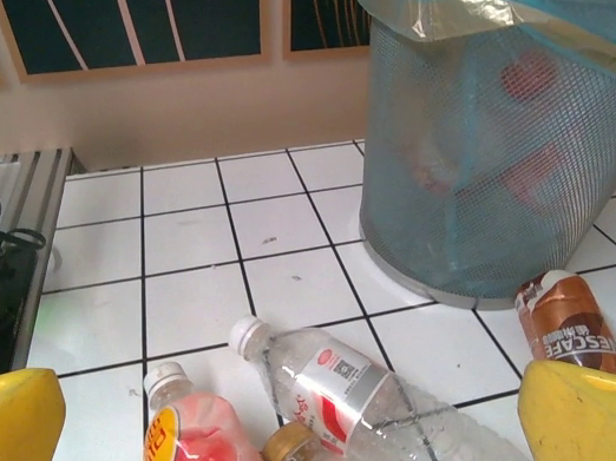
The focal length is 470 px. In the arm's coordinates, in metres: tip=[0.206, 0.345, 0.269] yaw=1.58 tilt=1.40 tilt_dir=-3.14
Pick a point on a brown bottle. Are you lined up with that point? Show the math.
Brown bottle: at (568, 326)
Spot straight below the gripper: below the image
Offset right in the image ≈ 0.221 m
Offset up in the image ≈ 0.180 m
Image right, in the arm's axes = (cos(yaw), sin(yaw)) = (cos(1.58), sin(1.58)) = (-0.009, 1.000)
Image up, in the arm's axes = (-sin(yaw), cos(yaw)) = (-1.000, -0.009)
Move = offset right × image right + offset up × image up = 0.221 × (-0.009, 1.000) + 0.180 × (-1.000, -0.009) = (-0.182, 0.219) m
New position = tip + move = (0.206, 0.345) + (-0.182, 0.219) = (0.024, 0.564) m
Length of the move = √((-0.182)² + 0.219²) = 0.285 m
Lined up (within 0.02 m)? 0.285 ≥ 0.02, so no
